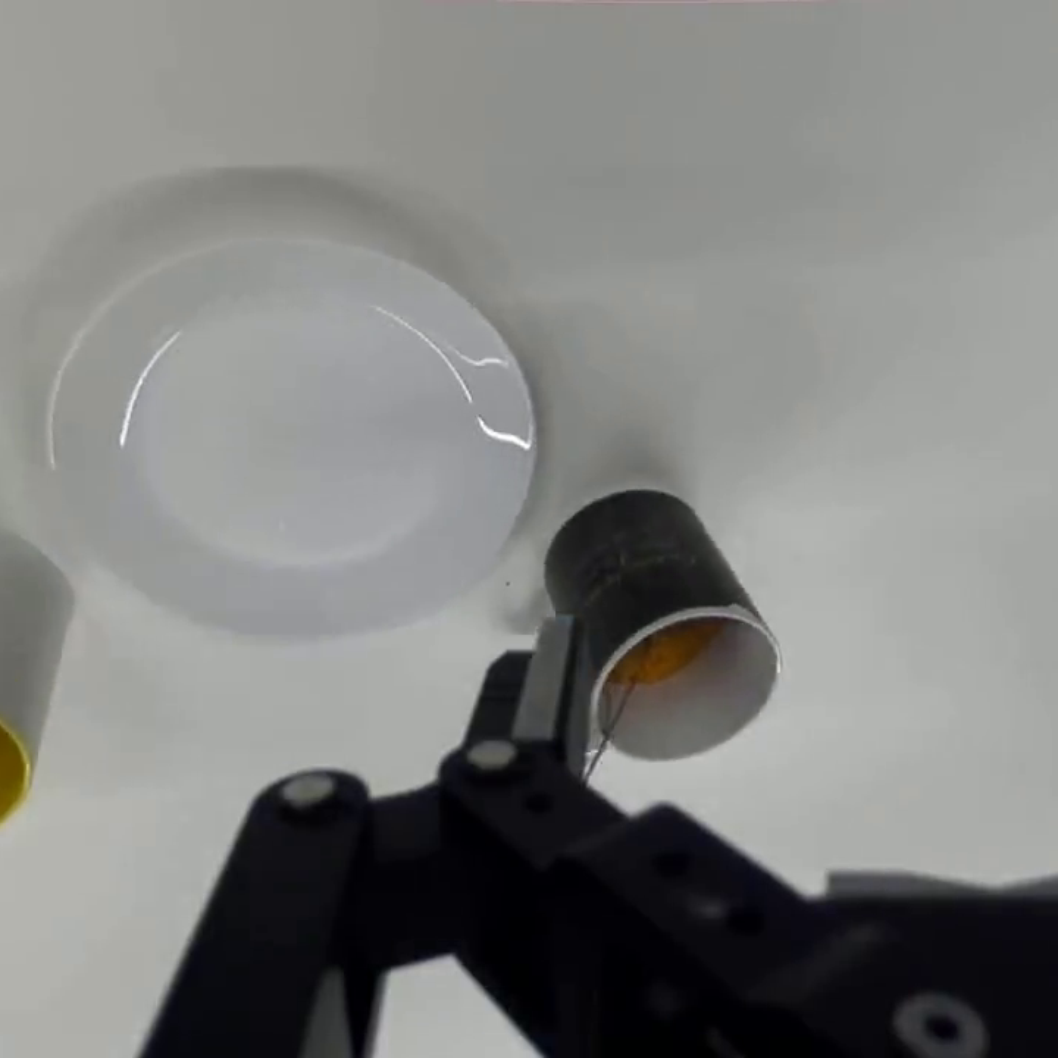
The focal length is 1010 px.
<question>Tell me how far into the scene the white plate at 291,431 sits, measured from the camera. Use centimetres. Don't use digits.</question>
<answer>Forty-two centimetres.</answer>
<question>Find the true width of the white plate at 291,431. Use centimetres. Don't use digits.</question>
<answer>Nineteen centimetres.</answer>
